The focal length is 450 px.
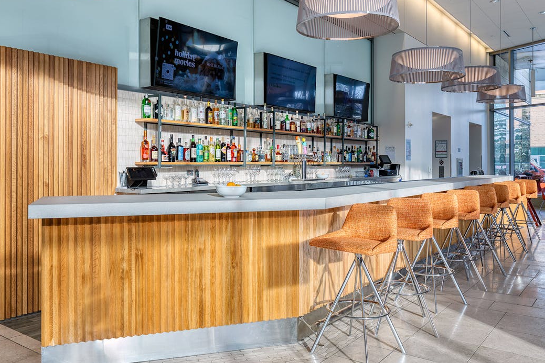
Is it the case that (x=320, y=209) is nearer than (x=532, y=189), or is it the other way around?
(x=320, y=209)

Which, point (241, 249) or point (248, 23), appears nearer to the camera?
point (241, 249)

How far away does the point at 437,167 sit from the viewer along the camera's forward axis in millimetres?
10993

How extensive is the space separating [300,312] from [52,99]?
9.11 feet

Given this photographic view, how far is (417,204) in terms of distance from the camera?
11.9 ft

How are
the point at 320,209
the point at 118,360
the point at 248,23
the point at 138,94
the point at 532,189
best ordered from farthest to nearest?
the point at 532,189 → the point at 248,23 → the point at 138,94 → the point at 320,209 → the point at 118,360

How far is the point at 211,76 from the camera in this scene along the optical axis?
5.44m

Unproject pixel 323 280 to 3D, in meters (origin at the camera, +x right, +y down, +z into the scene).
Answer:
(0.39, 0.74, 3.39)

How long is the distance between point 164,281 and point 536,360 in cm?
242

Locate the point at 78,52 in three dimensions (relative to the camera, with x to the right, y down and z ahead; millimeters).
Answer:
(-1926, -1284, 4429)

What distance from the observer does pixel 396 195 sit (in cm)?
413

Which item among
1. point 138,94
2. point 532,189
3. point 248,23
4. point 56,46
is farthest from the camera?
point 532,189

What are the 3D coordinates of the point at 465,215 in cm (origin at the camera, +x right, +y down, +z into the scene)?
(206, 36, 484)

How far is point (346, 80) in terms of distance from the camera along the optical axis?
8.09m

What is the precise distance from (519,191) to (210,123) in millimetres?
4869

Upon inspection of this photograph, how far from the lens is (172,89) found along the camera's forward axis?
16.5ft

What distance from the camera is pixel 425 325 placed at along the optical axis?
3.49 meters

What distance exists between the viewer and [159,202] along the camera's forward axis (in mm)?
2614

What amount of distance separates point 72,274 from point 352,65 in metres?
7.09

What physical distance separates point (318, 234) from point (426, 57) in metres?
2.59

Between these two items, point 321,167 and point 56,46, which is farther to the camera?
point 321,167

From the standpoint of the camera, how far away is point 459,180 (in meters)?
6.47

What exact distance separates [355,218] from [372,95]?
259 inches
